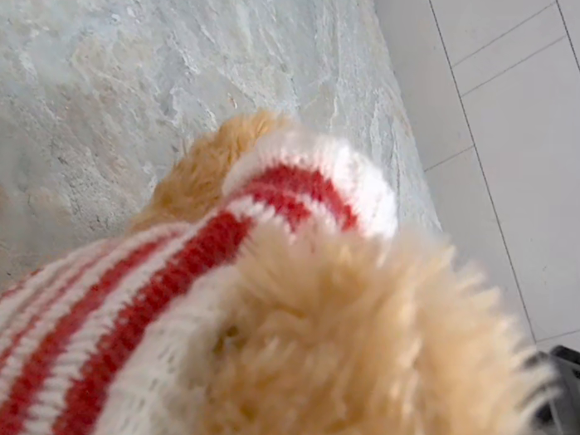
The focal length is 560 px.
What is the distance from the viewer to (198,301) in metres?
0.079

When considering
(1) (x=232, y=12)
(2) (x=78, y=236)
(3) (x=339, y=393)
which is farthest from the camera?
(1) (x=232, y=12)

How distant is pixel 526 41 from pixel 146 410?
0.750 m

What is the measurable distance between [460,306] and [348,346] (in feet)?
0.060

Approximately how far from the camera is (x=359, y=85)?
0.649 metres

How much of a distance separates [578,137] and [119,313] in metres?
0.705

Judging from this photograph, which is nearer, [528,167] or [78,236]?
[78,236]

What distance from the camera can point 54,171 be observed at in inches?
11.40

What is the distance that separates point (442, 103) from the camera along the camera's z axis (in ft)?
2.562

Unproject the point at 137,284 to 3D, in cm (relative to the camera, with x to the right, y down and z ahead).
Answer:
(-2.4, 1.0, 8.4)

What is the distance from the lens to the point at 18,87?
293mm

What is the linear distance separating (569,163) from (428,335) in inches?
27.05

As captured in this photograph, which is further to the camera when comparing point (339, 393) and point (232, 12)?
point (232, 12)

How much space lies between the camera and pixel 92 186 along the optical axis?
1.003ft

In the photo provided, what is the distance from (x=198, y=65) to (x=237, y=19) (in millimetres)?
86

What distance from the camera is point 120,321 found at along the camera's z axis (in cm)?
7.9

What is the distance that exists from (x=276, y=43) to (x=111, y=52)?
0.205 metres

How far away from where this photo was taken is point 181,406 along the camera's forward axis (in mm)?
70

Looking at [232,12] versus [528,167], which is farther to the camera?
[528,167]

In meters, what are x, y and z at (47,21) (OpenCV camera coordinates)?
(-0.139, -0.100, 0.326)

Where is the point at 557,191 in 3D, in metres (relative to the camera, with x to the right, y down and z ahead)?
(0.302, -0.018, 0.697)

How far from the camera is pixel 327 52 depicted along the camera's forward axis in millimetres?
611

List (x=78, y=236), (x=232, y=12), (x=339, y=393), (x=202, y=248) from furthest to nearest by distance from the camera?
(x=232, y=12), (x=78, y=236), (x=202, y=248), (x=339, y=393)
